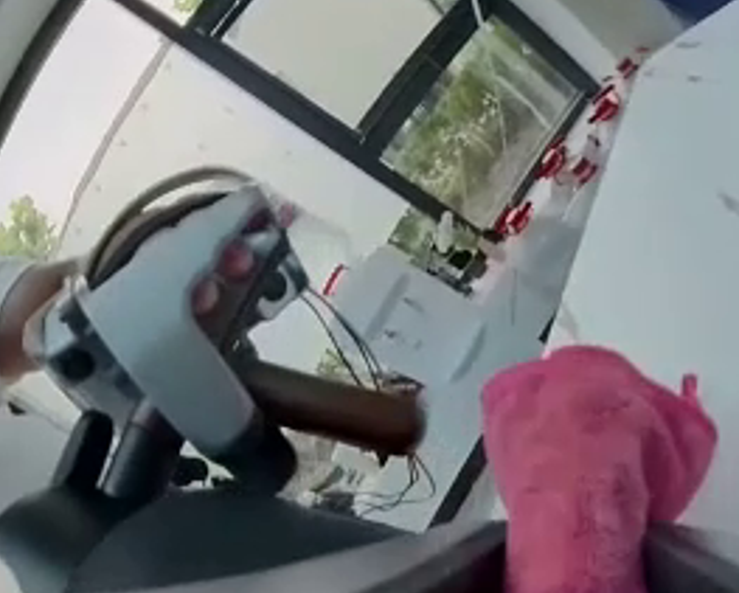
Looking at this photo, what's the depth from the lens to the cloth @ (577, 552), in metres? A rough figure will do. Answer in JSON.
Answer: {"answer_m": 0.07}
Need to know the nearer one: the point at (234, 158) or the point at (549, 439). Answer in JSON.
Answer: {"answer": "point at (549, 439)"}
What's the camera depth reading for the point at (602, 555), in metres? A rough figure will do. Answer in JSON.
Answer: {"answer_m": 0.07}
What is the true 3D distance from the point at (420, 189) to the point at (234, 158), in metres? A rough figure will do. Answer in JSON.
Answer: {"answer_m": 0.77}
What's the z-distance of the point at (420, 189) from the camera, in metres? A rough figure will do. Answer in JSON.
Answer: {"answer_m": 1.85}
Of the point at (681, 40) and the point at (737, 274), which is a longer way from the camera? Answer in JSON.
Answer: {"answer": "point at (681, 40)"}
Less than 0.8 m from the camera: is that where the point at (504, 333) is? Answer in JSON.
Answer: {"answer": false}
